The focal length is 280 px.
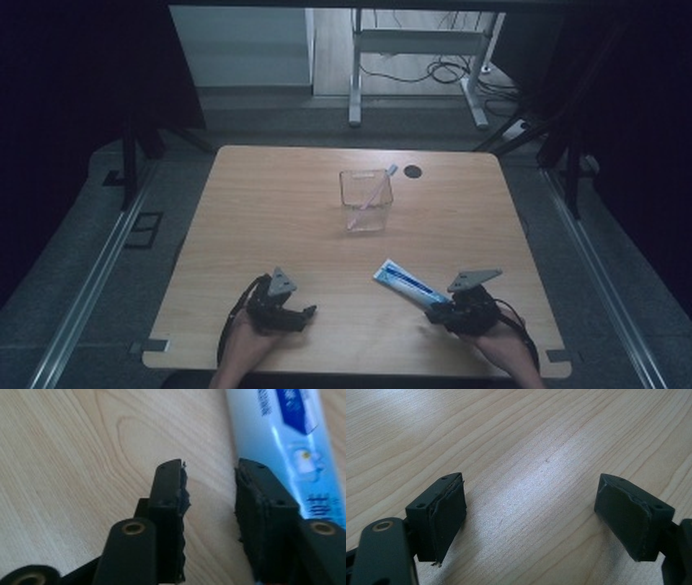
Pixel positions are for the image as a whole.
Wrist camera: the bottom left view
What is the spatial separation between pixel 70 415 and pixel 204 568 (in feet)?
0.378

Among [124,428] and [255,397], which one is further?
[124,428]

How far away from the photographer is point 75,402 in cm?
16.9

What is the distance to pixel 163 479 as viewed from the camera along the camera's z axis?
91mm

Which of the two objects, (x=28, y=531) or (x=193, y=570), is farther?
(x=28, y=531)

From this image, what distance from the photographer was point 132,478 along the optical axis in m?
0.148

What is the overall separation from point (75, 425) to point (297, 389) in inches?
4.74

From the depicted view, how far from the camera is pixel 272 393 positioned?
0.116m

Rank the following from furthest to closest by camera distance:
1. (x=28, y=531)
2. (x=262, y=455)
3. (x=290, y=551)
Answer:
(x=28, y=531) > (x=262, y=455) > (x=290, y=551)

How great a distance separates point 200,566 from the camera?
0.130m

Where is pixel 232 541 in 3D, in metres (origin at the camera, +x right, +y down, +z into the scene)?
(0.028, 0.025, 0.130)

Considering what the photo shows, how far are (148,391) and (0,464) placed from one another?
0.096 metres

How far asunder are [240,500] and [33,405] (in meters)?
0.146

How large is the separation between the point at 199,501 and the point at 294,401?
62 millimetres

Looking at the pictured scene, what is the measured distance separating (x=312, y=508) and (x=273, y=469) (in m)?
0.020

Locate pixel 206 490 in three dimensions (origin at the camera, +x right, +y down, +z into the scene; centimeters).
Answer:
(1.7, 0.2, 13.9)

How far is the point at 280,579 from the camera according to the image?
79 mm

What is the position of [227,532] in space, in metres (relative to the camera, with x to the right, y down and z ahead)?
(0.025, 0.021, 0.132)

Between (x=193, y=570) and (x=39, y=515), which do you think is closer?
(x=193, y=570)

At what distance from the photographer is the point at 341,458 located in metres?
0.132

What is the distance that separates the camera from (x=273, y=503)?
0.073m

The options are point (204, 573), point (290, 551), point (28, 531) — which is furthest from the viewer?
point (28, 531)

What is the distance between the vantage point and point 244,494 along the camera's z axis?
0.090 m
